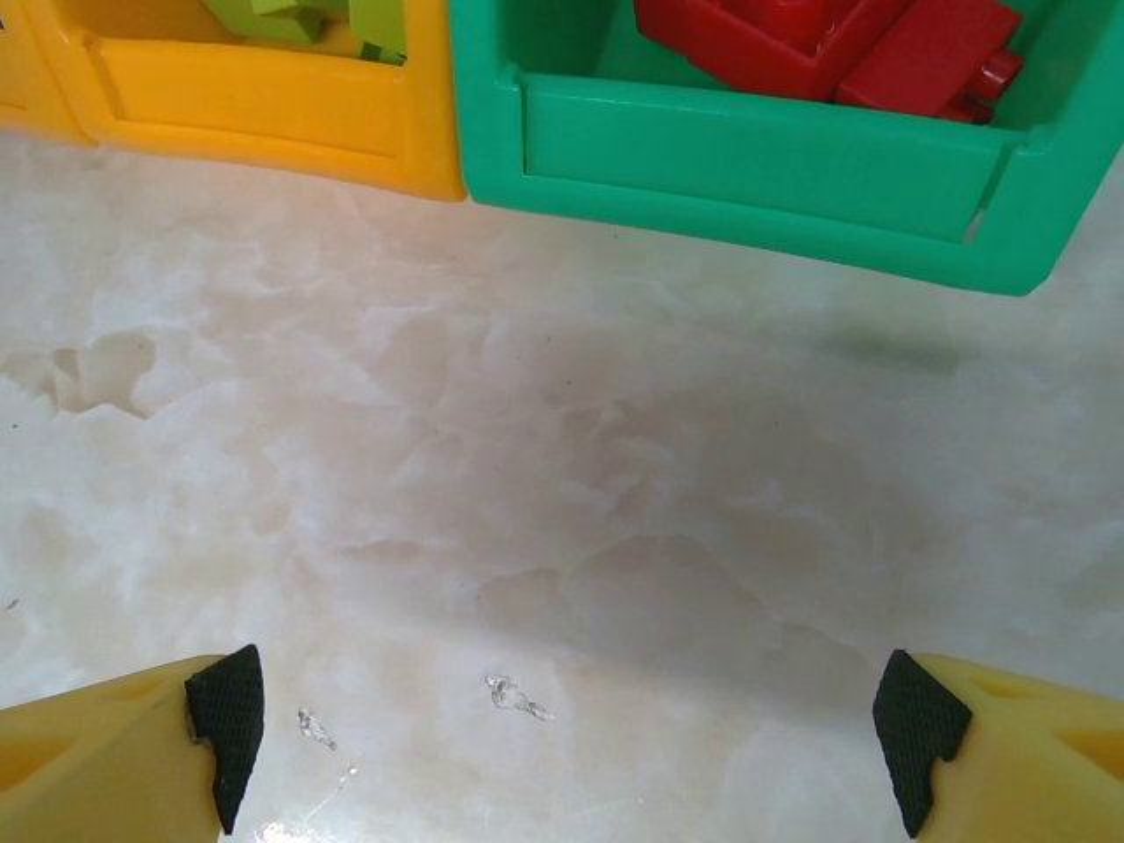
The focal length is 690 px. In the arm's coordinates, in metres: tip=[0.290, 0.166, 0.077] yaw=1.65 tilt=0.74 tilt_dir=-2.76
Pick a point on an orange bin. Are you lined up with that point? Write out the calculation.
Orange bin: at (158, 79)
Where the gripper would land if it went straight down: (642, 656)
Error right in the picture ≈ -0.110 m
Error up in the picture ≈ 0.140 m
Picture right, in the arm's axes = (cos(yaw), sin(yaw)) = (cos(1.65), sin(1.65)) = (-0.079, 0.997)
Picture up, in the arm's axes = (-sin(yaw), cos(yaw)) = (-0.997, -0.079)
Move = error right × picture right + error up × picture up = -0.110 × (-0.079, 0.997) + 0.140 × (-0.997, -0.079) = (-0.131, -0.121) m
Target = tip + move = (0.290, 0.166) + (-0.131, -0.121) = (0.159, 0.045) m
Distance to move = √((-0.131)² + (-0.121)²) = 0.178 m
Lined up (within 0.02 m)? 0.178 ≥ 0.02, so no
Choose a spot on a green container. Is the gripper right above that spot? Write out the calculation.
Green container: at (587, 122)
Where the gripper would land if it went straight down: (642, 656)
Error right in the picture ≈ -0.001 m
Error up in the picture ≈ 0.106 m
Picture right, in the arm's axes = (cos(yaw), sin(yaw)) = (cos(1.65), sin(1.65)) = (-0.079, 0.997)
Picture up, in the arm's axes = (-sin(yaw), cos(yaw)) = (-0.997, -0.079)
Move = error right × picture right + error up × picture up = -0.001 × (-0.079, 0.997) + 0.106 × (-0.997, -0.079) = (-0.106, -0.009) m
Target = tip + move = (0.290, 0.166) + (-0.106, -0.009) = (0.184, 0.157) m
Distance to move = √((-0.106)² + (-0.009)²) = 0.106 m
Lined up (within 0.02 m)? 0.106 ≥ 0.02, so no
